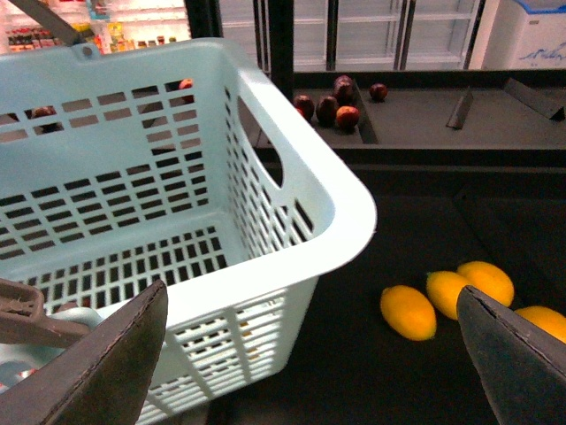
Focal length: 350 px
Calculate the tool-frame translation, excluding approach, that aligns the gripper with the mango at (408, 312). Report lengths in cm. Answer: right: 15.8 cm; down: 27.5 cm
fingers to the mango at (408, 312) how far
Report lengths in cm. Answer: 41.4 cm
